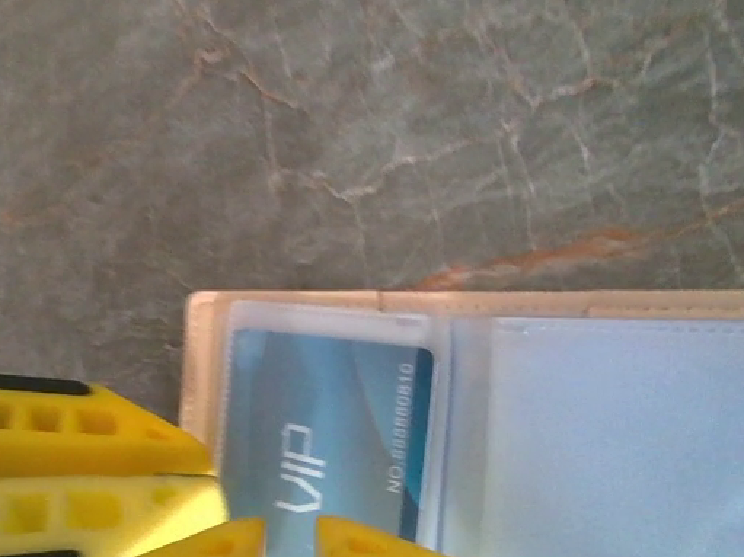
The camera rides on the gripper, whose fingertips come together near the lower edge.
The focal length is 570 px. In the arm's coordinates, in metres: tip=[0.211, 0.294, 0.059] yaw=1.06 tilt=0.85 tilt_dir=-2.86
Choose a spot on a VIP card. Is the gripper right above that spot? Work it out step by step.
VIP card: at (322, 422)
Where the gripper would land: (392, 509)
Gap right in the image ≈ -0.017 m
Gap up in the image ≈ 0.018 m
Image right, in the arm's axes = (cos(yaw), sin(yaw)) = (cos(1.06), sin(1.06)) = (0.489, 0.872)
Image up, in the arm's axes = (-sin(yaw), cos(yaw)) = (-0.872, 0.489)
Move = gap right * image right + gap up * image up = -0.017 * (0.489, 0.872) + 0.018 * (-0.872, 0.489) = (-0.024, -0.006) m
Target = tip + move = (0.211, 0.294) + (-0.024, -0.006) = (0.187, 0.288) m
Length of the move = sqrt((-0.024)^2 + (-0.006)^2) = 0.025 m
Lined up (within 0.02 m)? 0.025 >= 0.02, so no
